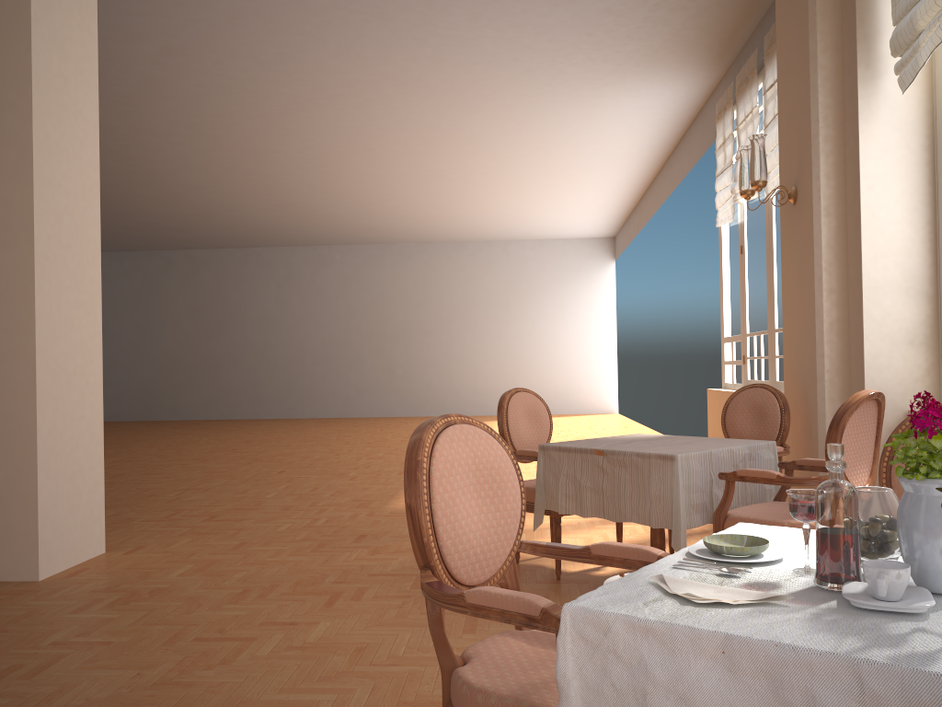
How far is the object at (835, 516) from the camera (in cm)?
127.8
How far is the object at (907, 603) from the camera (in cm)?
117.9
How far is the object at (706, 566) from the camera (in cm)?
141.3
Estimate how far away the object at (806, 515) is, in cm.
136.6
